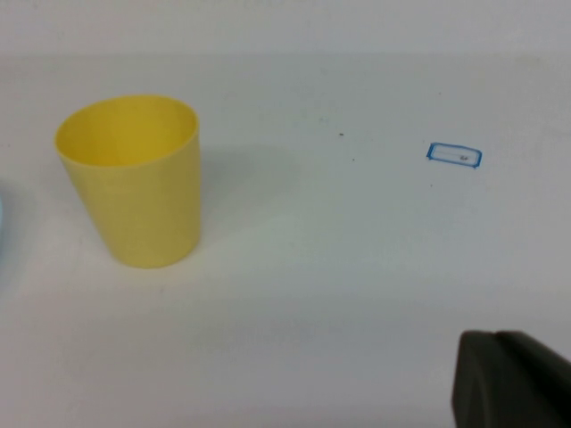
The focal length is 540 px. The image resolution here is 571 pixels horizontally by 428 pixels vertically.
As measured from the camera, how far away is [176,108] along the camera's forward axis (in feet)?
1.049

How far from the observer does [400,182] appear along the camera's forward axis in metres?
0.365

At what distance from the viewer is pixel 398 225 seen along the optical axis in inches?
13.12

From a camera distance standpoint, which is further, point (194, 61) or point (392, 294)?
point (194, 61)

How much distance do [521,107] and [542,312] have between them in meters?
0.210

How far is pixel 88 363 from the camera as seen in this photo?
0.885ft

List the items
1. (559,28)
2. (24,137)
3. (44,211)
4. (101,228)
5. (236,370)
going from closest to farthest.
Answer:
(236,370) < (101,228) < (44,211) < (24,137) < (559,28)

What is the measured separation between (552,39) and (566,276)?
0.990 feet

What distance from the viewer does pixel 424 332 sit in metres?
0.273

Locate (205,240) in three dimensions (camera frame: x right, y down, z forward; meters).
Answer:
(-0.045, 0.012, 0.332)

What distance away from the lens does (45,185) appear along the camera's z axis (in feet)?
1.254

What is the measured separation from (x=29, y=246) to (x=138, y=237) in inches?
3.34

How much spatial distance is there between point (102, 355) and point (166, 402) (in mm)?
45

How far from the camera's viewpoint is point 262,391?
0.830 feet

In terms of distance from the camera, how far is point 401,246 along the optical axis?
0.319m

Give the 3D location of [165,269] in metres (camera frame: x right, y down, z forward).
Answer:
(-0.066, 0.029, 0.314)

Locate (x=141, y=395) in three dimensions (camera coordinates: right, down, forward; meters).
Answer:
(-0.064, 0.083, 0.255)

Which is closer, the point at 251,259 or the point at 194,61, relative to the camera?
the point at 251,259

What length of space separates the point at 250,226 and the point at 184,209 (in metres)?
0.053

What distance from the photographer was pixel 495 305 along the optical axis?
0.284 meters

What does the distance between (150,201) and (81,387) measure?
9.7 cm

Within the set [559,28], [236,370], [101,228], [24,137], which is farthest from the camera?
[559,28]

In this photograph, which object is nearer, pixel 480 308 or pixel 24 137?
pixel 480 308
